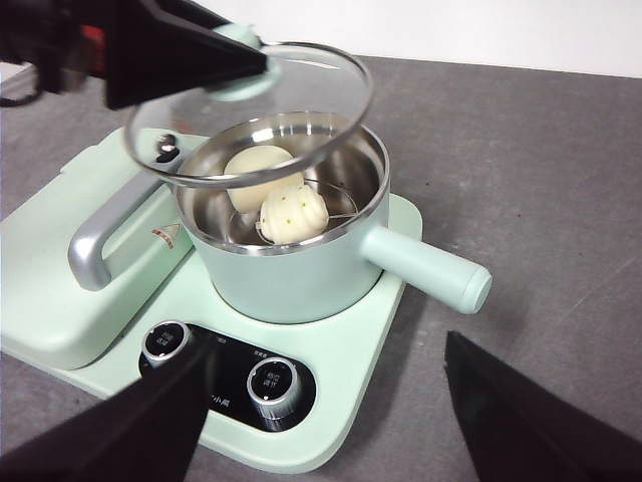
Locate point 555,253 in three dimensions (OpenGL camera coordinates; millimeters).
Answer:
(215, -13, -432)

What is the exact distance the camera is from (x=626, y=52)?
2.013ft

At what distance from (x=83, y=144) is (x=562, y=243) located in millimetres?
630

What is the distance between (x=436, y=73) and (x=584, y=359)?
488 millimetres

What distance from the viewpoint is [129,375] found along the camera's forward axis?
32.3 centimetres

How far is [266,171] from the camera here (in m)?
0.297

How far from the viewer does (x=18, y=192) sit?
58.3cm

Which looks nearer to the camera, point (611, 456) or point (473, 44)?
point (611, 456)

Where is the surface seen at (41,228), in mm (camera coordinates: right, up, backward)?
(-248, 9, -393)

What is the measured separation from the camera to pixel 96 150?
477 mm

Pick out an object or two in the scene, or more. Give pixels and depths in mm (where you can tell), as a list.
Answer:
- smooth cream bun [253, 167]
- pot [302, 272]: 300 mm

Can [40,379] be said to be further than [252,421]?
Yes

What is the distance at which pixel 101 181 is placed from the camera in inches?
17.12

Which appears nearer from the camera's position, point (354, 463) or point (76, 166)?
point (354, 463)

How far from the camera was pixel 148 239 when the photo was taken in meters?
0.367

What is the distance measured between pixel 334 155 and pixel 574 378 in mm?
257

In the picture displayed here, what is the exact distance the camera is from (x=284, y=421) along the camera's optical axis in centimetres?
28.8

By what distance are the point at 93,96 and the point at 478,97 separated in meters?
0.611
